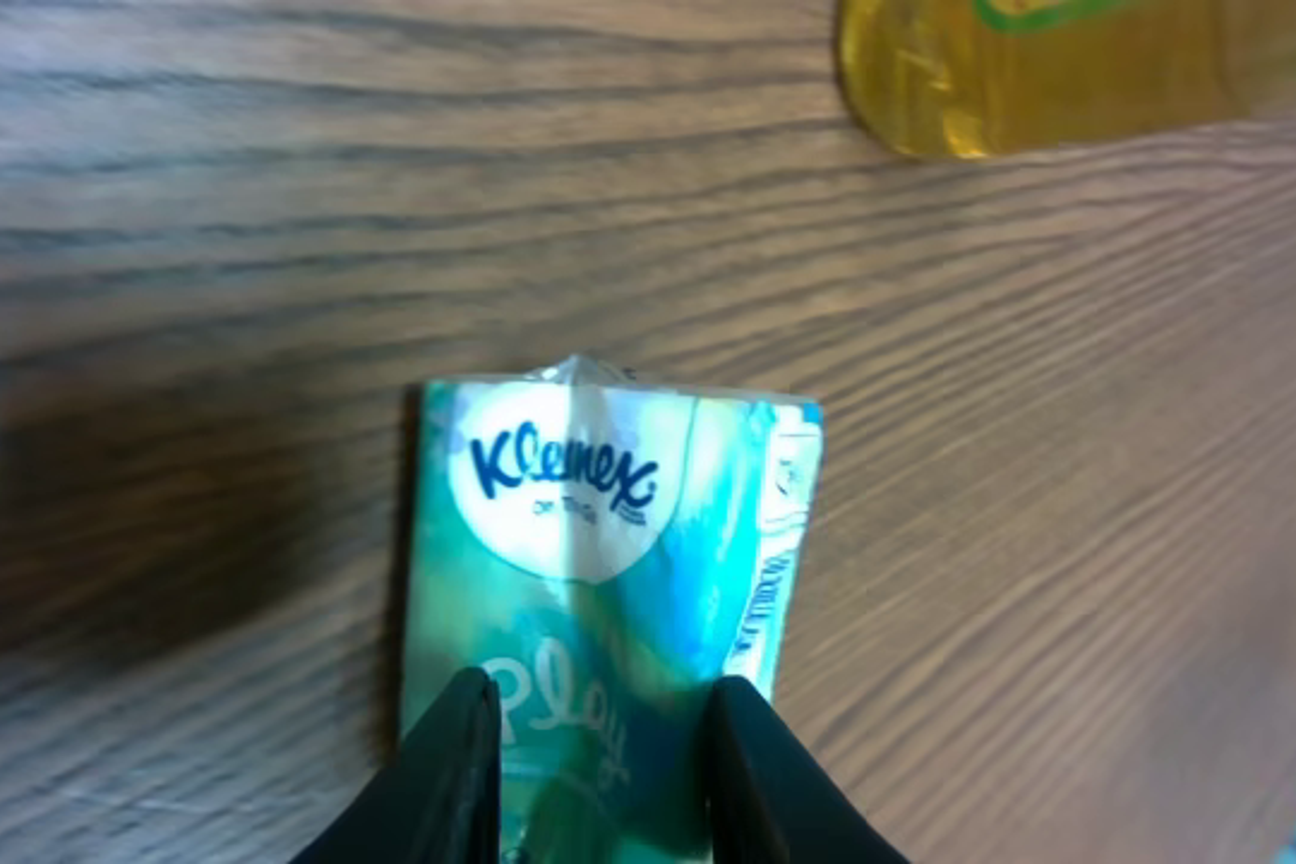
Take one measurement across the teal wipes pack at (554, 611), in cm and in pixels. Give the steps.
Actual span ≈ 4.9 cm
Edges: (408, 600), (781, 628)
Span in the image = √((781 - 408)² + (628 - 600)²) = 374 px
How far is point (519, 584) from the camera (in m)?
0.093
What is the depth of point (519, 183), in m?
0.124
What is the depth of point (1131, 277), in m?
0.243
